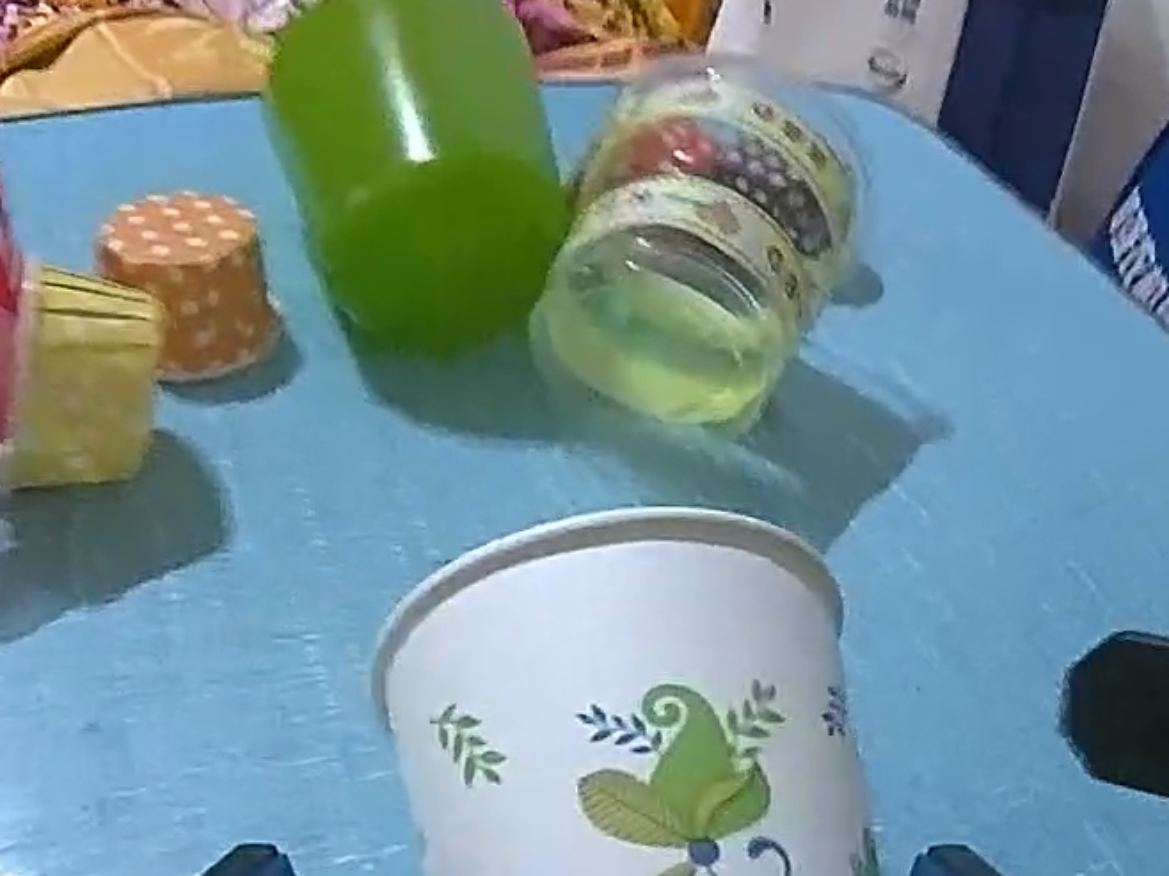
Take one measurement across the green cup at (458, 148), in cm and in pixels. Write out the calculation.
True size ~ 6.1 cm
Endpoints: (296, 191), (547, 126)
Apparent size = sqrt((547 - 296)**2 + (191 - 126)**2) = 259 px
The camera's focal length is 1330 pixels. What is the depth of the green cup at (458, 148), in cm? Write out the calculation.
Distance from the camera = focal length * true size / apparent size = 1330 * 6.1 / 259 = 31.3 cm
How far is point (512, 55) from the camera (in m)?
0.315
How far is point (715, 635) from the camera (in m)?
0.143
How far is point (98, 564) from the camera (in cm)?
24.9
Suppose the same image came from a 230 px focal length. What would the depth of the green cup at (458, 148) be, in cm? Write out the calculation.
Distance from the camera = focal length * true size / apparent size = 230 * 6.1 / 259 = 5.4 cm
